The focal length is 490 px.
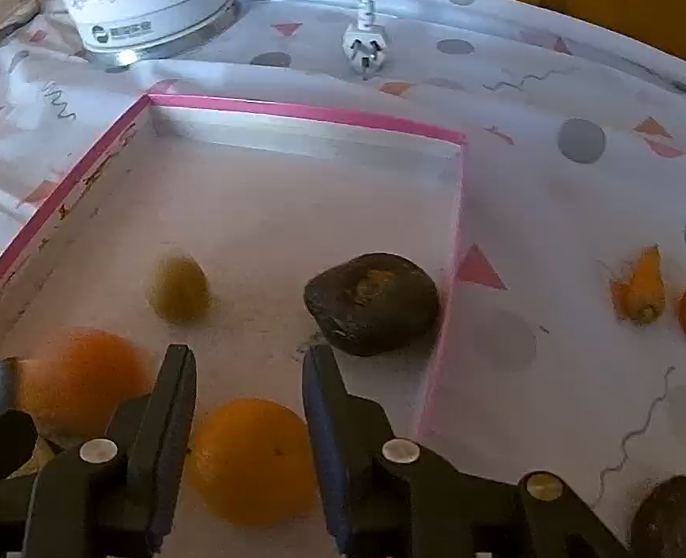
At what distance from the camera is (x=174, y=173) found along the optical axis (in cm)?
25.4

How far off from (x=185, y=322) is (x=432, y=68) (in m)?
0.248

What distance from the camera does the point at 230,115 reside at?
0.839 feet

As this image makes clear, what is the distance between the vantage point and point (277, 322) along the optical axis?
0.653 feet

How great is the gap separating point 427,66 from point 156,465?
32.3 centimetres

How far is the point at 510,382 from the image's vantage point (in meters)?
0.188

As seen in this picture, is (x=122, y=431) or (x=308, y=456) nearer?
(x=122, y=431)

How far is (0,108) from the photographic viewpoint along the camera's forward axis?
1.062ft

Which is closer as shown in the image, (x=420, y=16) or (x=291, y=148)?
(x=291, y=148)

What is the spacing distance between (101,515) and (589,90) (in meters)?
0.368

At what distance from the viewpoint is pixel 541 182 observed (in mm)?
250

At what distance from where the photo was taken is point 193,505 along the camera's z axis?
6.01 inches

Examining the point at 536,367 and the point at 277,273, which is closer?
the point at 536,367

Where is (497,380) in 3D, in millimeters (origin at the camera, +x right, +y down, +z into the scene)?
(64, 41, 188)

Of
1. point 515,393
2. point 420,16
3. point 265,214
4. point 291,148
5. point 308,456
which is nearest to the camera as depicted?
point 308,456

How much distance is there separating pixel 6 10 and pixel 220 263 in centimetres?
50.0

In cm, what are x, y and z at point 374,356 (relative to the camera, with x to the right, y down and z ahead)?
(1.3, 3.0, 18.8)

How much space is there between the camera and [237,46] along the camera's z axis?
347 millimetres

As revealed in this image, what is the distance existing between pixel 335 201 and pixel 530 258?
101 millimetres

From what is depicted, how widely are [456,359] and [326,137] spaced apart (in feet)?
0.436

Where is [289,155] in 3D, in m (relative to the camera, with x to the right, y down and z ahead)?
(-0.029, -0.068, 0.260)

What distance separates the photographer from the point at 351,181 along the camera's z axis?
24.7 centimetres

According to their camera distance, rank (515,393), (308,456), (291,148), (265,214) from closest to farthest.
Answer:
(308,456) < (515,393) < (265,214) < (291,148)
